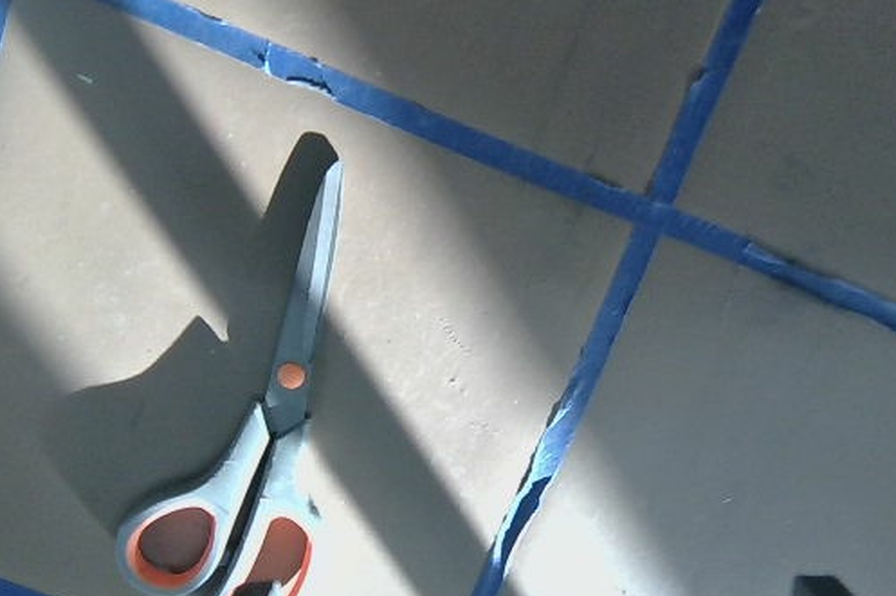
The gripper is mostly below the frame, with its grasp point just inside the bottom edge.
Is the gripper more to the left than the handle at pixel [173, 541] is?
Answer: Nope.
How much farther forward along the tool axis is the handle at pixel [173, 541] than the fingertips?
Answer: 153 mm.
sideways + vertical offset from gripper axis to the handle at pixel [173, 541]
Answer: 130 mm left; 54 mm down.
